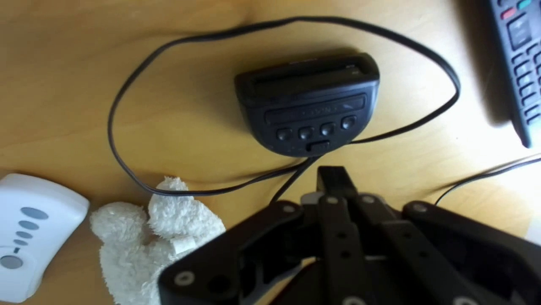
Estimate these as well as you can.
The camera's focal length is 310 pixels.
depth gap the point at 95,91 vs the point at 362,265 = 13.2 cm
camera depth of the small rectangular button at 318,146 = 22.3 cm
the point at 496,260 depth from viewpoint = 9.7 cm
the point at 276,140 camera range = 21.7 cm
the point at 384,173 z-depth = 29.3 cm
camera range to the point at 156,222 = 23.5 cm
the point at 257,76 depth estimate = 21.0 cm
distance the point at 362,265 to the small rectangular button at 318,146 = 14.5 cm
